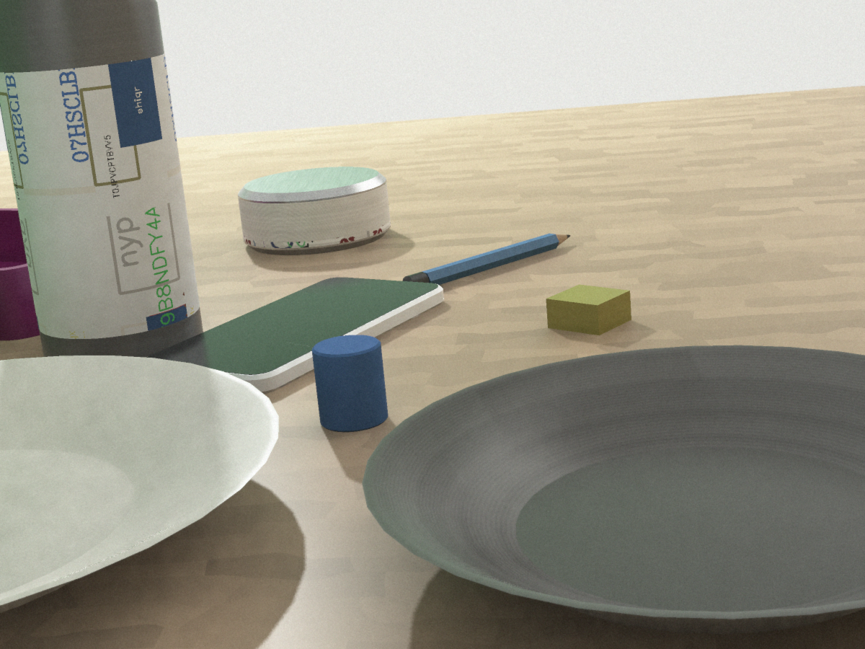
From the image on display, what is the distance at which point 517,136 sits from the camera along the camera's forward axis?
110.2 cm

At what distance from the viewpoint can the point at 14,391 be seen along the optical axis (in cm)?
50.4

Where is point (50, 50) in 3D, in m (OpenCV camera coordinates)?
(-0.149, -0.107, 0.536)

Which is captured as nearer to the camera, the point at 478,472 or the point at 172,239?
the point at 478,472

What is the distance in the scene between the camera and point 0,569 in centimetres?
38.5

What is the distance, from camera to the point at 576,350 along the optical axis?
54.6cm

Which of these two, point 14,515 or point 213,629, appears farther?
point 14,515

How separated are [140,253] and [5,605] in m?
0.234

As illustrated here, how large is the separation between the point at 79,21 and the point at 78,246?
90mm

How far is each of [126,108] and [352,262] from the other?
0.202m

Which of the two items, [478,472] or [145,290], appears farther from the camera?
[145,290]

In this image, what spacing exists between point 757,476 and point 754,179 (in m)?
0.477

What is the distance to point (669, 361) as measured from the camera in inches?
17.85

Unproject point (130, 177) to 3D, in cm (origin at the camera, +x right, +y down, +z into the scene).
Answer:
(-12.3, -6.0, 55.6)

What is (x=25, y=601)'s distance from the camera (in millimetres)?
364

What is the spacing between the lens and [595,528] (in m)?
0.377

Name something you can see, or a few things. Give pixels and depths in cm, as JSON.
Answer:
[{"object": "cylinder", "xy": [349, 383], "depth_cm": 47.2}, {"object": "can", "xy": [314, 210], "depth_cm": 74.3}]

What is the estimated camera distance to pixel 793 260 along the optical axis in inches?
25.61
